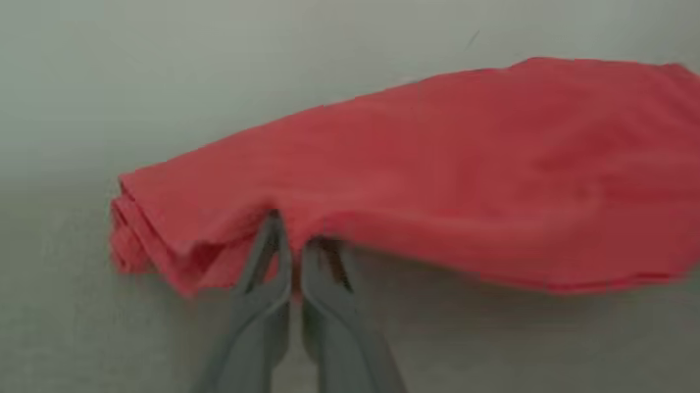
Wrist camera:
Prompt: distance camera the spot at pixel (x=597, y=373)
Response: Its depth is about 19.6 centimetres.

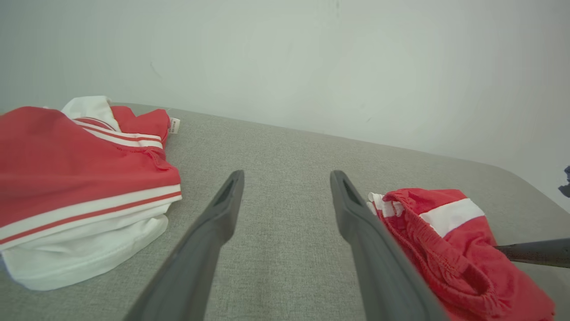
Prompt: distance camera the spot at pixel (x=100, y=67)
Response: Its depth is about 50.1 centimetres.

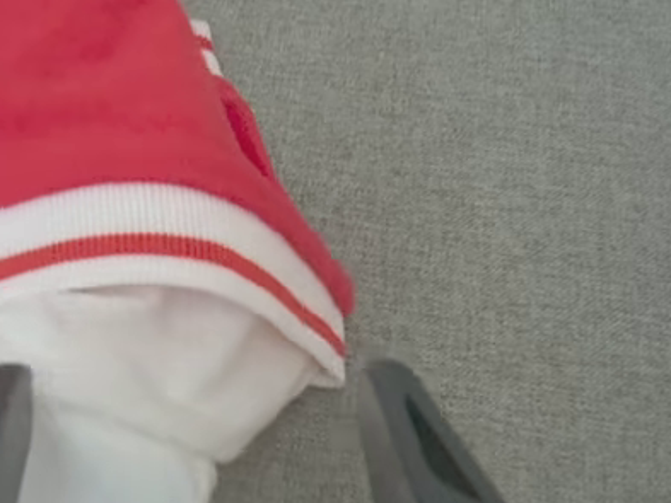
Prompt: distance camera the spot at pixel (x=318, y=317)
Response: Its depth is about 13.9 centimetres.

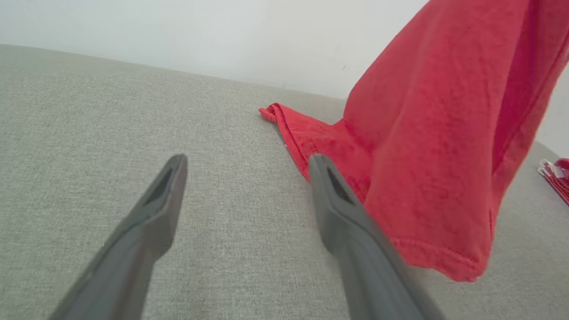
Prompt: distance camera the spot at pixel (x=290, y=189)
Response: Its depth is about 26.9 centimetres.

